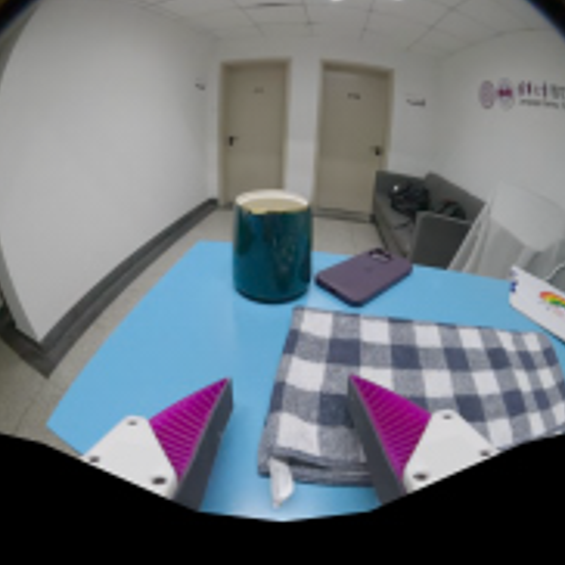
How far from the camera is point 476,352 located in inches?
9.40

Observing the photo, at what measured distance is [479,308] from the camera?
33.4 cm

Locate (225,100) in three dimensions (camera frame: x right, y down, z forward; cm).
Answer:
(-78.5, -246.3, 303.4)

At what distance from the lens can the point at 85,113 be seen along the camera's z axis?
1.17 m

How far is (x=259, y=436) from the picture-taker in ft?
0.61

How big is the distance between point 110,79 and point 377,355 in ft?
7.62

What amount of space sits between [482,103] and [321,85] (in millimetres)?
2002

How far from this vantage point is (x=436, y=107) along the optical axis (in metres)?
2.56

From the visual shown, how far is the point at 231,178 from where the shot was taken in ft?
12.02

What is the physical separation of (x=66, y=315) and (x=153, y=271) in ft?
3.07

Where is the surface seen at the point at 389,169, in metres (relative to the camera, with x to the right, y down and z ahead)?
(1.396, -1.468, 3.127)

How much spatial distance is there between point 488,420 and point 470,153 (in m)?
2.83

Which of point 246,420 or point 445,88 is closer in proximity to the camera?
point 246,420

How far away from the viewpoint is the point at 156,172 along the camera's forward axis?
231.3 centimetres

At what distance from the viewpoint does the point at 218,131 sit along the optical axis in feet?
10.45

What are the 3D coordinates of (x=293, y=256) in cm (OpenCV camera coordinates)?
(1.2, -3.0, 30.4)

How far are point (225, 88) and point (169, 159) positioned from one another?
4.838ft

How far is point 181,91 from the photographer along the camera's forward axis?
2292 millimetres

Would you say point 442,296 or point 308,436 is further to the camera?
point 442,296

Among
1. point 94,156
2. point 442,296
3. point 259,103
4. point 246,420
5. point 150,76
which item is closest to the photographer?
point 246,420

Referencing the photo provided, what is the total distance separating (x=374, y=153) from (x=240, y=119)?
1864 mm

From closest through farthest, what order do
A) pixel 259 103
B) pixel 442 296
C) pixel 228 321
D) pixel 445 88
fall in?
pixel 228 321 → pixel 442 296 → pixel 445 88 → pixel 259 103
